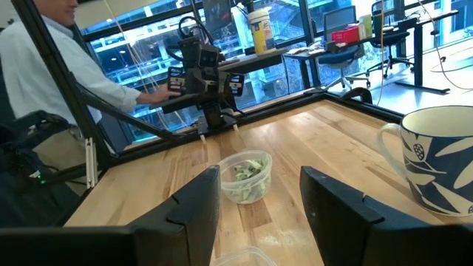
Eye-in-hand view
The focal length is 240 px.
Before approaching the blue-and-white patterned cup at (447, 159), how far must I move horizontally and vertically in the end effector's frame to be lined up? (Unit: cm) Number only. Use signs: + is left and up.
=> [-20.2, -5.4]
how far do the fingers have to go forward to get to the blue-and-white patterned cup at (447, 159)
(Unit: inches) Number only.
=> 4.8
